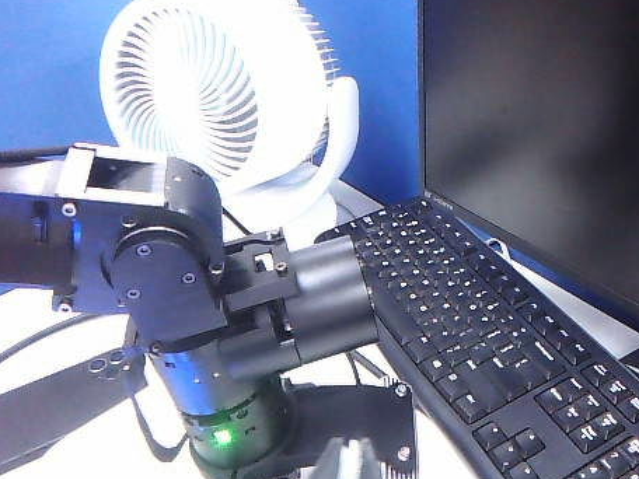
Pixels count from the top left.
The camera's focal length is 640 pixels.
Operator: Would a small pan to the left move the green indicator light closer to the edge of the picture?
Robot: no
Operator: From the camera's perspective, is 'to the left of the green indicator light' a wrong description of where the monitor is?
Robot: yes
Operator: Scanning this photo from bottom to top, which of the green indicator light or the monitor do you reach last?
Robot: the monitor
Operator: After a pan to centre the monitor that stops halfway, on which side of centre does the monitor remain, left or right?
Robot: right
